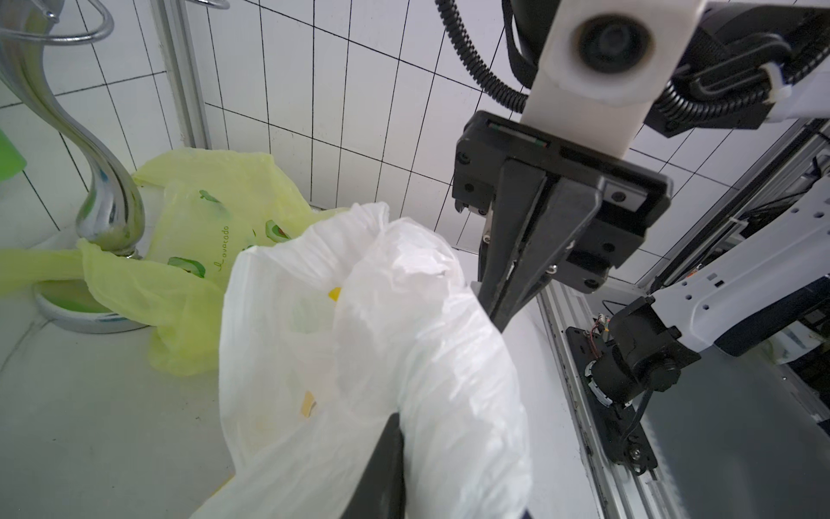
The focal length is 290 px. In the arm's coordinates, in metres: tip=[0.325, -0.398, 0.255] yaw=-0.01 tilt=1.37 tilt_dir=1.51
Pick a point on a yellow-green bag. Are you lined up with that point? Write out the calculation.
Yellow-green bag: pixel (198, 202)
Going straight down, the gripper lands at: (430, 425)
Offset right in the picture ~ -0.231 m
Offset up in the picture ~ 0.242 m
Picture right, in the arm's axes = (cos(yaw), sin(yaw)) = (cos(-0.01), sin(-0.01)) = (1.000, -0.010)
Picture up, in the arm's axes = (-sin(yaw), cos(yaw)) = (0.010, 1.000)
Move = offset right * picture right + offset up * picture up = -0.231 * (1.000, -0.010) + 0.242 * (0.010, 1.000) = (-0.229, 0.244) m
Target = tip + move = (0.325, -0.398) + (-0.229, 0.244) = (0.096, -0.154) m
Distance to move = sqrt((-0.229)**2 + 0.244**2) = 0.335 m
Lined up (within 0.02 m)? 0.335 >= 0.02, so no
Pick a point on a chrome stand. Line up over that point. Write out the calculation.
Chrome stand: pixel (106, 202)
Going straight down, the gripper lands at: (430, 425)
Offset right in the picture ~ -0.290 m
Offset up in the picture ~ 0.205 m
Picture right, in the arm's axes = (cos(yaw), sin(yaw)) = (cos(-0.01), sin(-0.01)) = (1.000, -0.010)
Picture up, in the arm's axes = (-sin(yaw), cos(yaw)) = (0.010, 1.000)
Move = offset right * picture right + offset up * picture up = -0.290 * (1.000, -0.010) + 0.205 * (0.010, 1.000) = (-0.288, 0.208) m
Target = tip + move = (0.325, -0.398) + (-0.288, 0.208) = (0.037, -0.190) m
Distance to move = sqrt((-0.288)**2 + 0.208**2) = 0.355 m
Lined up before the move (within 0.02 m)? 0.355 >= 0.02, so no
